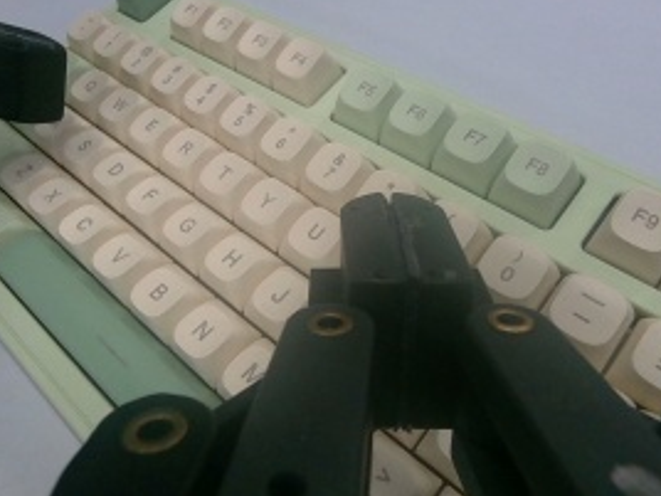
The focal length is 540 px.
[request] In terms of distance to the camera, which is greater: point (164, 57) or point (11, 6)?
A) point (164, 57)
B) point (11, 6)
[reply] B)
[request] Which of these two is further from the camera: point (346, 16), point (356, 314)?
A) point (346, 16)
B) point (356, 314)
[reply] A)
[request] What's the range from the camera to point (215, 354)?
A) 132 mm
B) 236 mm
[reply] A)
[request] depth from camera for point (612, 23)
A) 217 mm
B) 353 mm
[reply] A)
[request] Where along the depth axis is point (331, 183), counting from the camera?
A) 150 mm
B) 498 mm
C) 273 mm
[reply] A)
